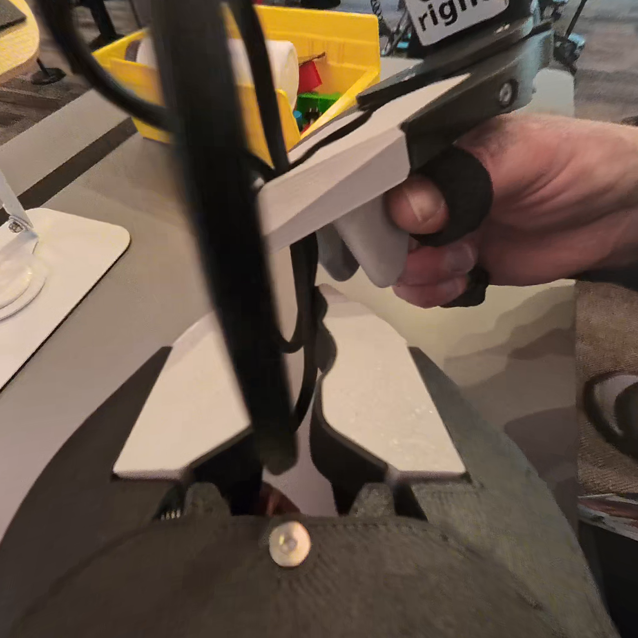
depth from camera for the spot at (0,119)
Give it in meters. About 1.958 m
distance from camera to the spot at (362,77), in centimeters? About 42.3 cm
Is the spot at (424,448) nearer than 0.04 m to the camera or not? No
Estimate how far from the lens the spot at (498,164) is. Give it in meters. About 0.125 m
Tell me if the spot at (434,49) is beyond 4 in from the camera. Yes
